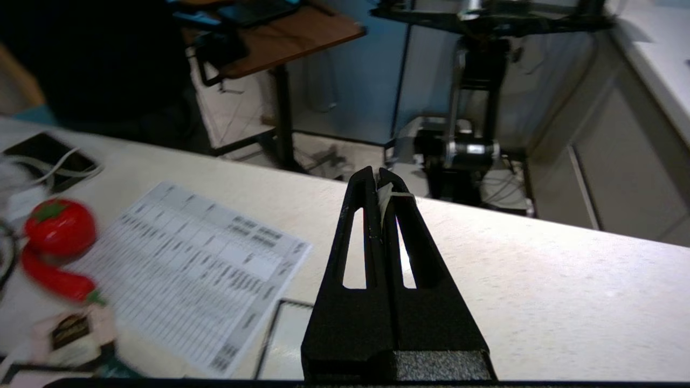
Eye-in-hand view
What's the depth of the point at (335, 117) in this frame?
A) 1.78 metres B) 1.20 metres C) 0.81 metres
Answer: A) 1.78 metres
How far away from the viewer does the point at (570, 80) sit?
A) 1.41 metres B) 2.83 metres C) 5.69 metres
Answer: A) 1.41 metres
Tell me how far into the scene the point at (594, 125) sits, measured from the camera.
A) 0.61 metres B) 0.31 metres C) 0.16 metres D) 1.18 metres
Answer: D) 1.18 metres
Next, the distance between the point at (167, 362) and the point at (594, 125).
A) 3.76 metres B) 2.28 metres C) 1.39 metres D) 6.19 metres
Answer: C) 1.39 metres
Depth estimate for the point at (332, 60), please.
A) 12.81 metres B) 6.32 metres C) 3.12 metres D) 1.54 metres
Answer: D) 1.54 metres
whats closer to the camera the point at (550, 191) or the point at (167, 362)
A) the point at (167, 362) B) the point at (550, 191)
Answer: A) the point at (167, 362)
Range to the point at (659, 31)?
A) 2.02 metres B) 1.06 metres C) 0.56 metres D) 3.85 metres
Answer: B) 1.06 metres
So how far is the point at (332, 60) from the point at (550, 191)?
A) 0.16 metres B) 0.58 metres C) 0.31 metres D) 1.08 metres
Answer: D) 1.08 metres
